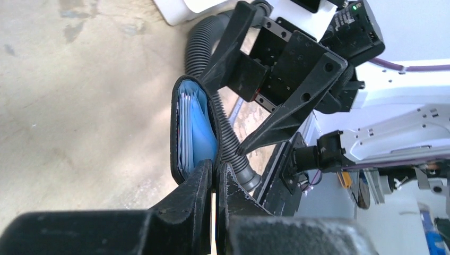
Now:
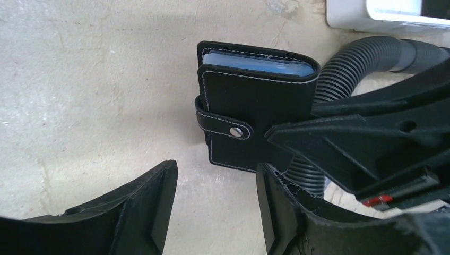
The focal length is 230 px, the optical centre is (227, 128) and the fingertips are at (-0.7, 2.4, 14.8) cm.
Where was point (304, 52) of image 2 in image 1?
[168, 51]
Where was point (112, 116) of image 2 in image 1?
[68, 171]
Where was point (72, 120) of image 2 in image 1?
[39, 195]
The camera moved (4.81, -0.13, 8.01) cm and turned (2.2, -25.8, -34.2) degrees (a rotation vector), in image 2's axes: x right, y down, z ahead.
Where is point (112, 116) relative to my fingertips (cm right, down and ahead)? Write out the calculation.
Match in image 1: (68, 171)
Lens distortion: small
Without the rotation = (68, 171) rotated by (-2.2, 25.8, 34.2) degrees = (187, 118)
Shift in x = 187 − 112 = 75 px
Pixels from centre = 187 − 227 = -40 px
Depth = (focal length × move right − pixels from centre × move ahead) / shift = (230 × 4.81 − (-40) × 8.01) / 75 = (1106.3 − (-320.4)) / 75 = 1426.7 / 75 = 19.0 cm
Right of the camera = (x − centre x) × depth / focal length = (112 − 227) × 19.0 / 230 = -9.5 cm
Down from the camera = (y − centre y) × depth / focal length = (116 − 128) × 19.0 / 230 = -1.0 cm
Offset = (right, down, depth) − fingertips = (-9.5, -1.0, 19.0) − (-0.7, 2.4, 14.8) = (-8.8, -3.4, 4.2) cm
Between the fingers? no
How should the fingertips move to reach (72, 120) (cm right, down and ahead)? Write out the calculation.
Match in image 1: (39, 195)
Lens distortion: small
Without the rotation = (39, 195) rotated by (-2.2, 25.8, 34.2) degrees = (162, 122)
Shift in x = 162 − 72 = 90 px
Pixels from centre = 162 − 227 = -65 px
Depth = (focal length × move right − pixels from centre × move ahead) / shift = (230 × 4.81 − (-65) × 8.01) / 90 = (1106.3 − (-520.65)) / 90 = 1626.95 / 90 = 18.1 cm
Right of the camera ≈ -12.4 cm
Down from the camera ≈ -0.6 cm
Offset = (right, down, depth) − fingertips = (-12.4, -0.6, 18.1) − (-0.7, 2.4, 14.8) = (-11.7, -3.0, 3.3) cm
Between the fingers? no
